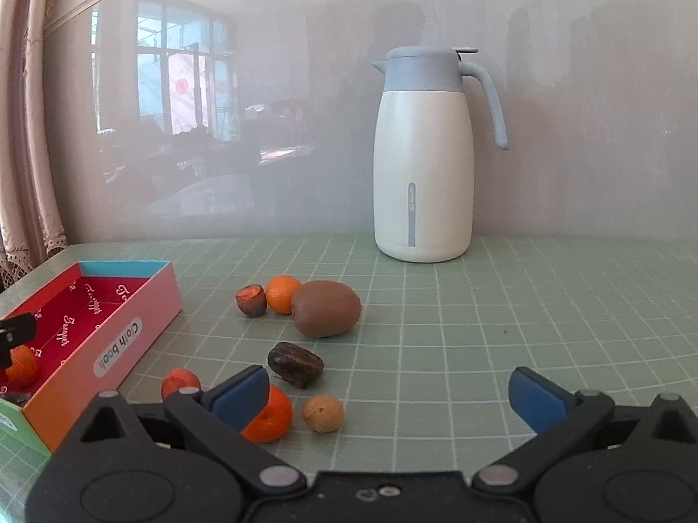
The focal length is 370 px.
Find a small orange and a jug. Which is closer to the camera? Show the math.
Small orange: pixel (280, 288), depth ~ 34.9 cm
Jug: pixel (422, 138), depth ~ 40.3 cm
Compare the depths: 34.9 < 40.3
Answer: small orange
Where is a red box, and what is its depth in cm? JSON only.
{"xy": [76, 326], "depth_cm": 31.9}
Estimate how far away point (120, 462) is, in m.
0.049
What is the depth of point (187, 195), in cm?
57.6
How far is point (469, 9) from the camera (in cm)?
42.2
